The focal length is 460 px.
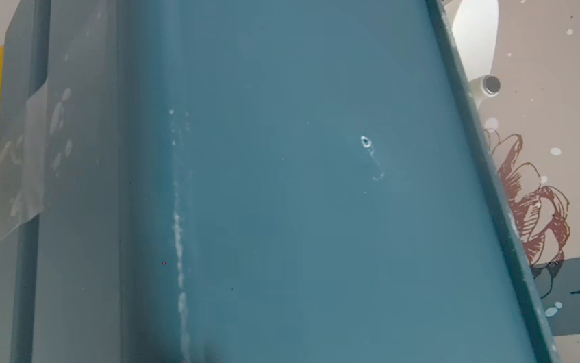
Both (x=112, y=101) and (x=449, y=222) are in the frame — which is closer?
(x=112, y=101)

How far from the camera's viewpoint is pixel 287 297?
126 mm

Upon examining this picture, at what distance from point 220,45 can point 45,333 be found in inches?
3.58

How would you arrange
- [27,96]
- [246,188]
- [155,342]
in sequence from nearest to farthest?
[155,342] < [246,188] < [27,96]

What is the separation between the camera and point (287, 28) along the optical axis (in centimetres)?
16.3

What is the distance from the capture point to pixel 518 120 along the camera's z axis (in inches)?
30.30

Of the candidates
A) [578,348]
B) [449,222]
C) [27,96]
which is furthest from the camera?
[578,348]

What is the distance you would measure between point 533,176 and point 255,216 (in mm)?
719

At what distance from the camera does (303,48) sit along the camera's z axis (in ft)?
0.545

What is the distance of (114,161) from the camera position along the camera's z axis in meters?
0.100

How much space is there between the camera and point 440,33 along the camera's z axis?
0.253m

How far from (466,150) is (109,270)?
18.4 centimetres

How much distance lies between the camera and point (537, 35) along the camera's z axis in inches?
29.64

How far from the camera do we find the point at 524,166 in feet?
2.525

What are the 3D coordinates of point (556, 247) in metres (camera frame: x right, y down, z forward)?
(0.341, 0.080, 0.749)

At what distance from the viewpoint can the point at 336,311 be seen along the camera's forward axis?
13.8 centimetres

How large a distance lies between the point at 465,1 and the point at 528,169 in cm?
33.7

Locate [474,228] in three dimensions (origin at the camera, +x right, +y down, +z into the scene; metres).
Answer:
(0.070, 0.017, 0.216)

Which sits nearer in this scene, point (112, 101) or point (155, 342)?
point (155, 342)

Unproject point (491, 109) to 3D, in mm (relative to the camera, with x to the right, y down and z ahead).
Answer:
(284, -105, 793)

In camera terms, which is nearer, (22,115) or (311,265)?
(311,265)

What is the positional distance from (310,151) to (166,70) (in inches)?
2.37

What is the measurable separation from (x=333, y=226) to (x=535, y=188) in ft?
2.258
